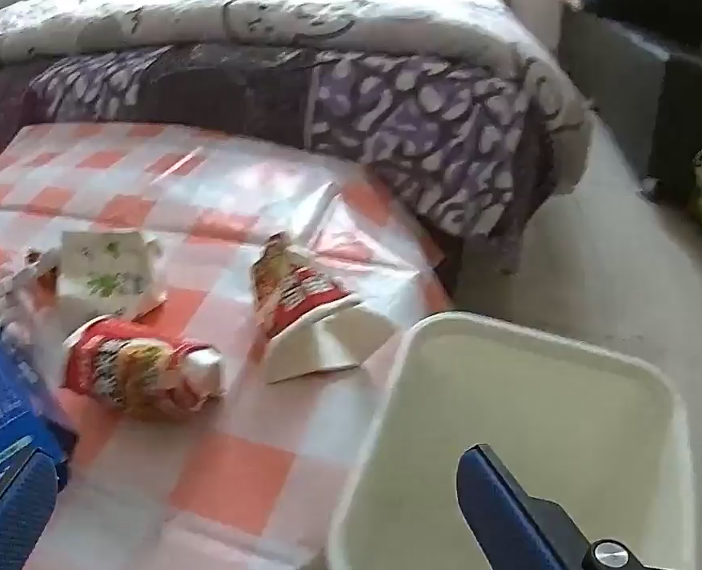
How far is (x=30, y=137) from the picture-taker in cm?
67.3

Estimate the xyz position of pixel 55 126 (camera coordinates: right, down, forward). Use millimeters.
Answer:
(-475, -274, 682)

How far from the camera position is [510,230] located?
0.607 meters

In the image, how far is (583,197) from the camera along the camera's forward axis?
3.681ft

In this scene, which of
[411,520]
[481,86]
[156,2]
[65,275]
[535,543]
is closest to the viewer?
[535,543]

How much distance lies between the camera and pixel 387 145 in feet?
1.985

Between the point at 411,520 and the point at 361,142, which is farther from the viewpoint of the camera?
the point at 361,142

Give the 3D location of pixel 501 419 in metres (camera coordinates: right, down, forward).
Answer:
(0.126, 0.106, 0.381)

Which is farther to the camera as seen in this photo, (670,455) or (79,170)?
(79,170)

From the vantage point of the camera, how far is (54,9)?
1.476 metres

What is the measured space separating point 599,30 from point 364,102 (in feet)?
4.629

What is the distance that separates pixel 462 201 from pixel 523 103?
178 mm

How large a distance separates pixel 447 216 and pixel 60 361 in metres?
0.445

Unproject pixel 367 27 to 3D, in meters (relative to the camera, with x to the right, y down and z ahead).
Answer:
(0.037, -0.361, 0.631)

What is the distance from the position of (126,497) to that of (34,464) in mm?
183

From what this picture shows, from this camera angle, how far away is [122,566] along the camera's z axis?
0.207 metres

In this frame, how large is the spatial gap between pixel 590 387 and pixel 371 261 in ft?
0.683

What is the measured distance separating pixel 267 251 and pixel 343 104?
13.44 inches

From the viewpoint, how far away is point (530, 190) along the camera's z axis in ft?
2.075

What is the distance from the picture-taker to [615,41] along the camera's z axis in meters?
1.262

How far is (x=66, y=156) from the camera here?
1.935 ft

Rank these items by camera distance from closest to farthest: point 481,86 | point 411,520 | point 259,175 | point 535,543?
point 535,543
point 411,520
point 259,175
point 481,86

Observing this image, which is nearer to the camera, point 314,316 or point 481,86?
point 314,316
